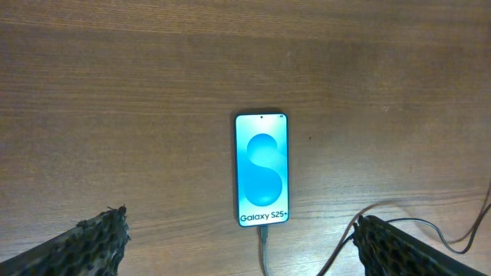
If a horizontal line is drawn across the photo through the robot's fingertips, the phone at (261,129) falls above it.
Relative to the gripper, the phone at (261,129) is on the right.
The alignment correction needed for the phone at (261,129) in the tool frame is 0.02 m right and 0.07 m down.
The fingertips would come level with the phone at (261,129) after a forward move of 0.24 m.
